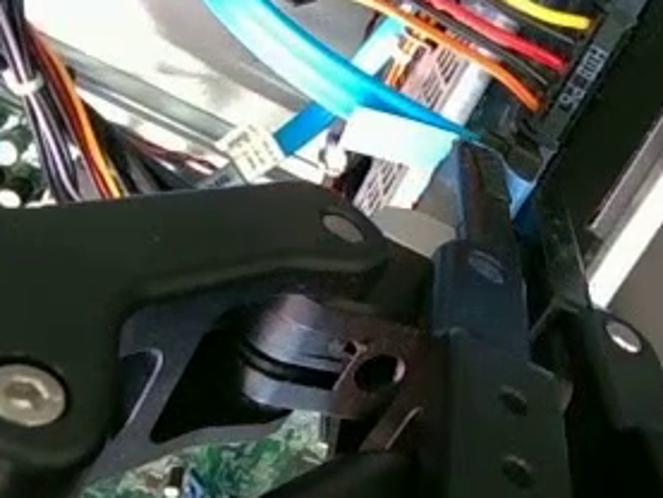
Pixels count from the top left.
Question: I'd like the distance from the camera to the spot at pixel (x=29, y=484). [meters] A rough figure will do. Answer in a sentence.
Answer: The camera is separated from the spot at pixel (x=29, y=484) by 0.07 m.

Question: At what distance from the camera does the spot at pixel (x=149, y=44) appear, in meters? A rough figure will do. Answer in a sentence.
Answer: From where the picture was taken, the spot at pixel (x=149, y=44) is about 0.31 m away.

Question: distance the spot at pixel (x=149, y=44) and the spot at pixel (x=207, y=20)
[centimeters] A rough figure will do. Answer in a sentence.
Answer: The spot at pixel (x=149, y=44) and the spot at pixel (x=207, y=20) are 2 cm apart.

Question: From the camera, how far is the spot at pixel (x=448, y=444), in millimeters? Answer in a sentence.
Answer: The camera sees the spot at pixel (x=448, y=444) at a depth of 82 mm.

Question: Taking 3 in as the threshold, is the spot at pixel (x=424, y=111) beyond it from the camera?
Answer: yes

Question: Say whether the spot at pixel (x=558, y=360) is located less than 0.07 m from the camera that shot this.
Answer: no

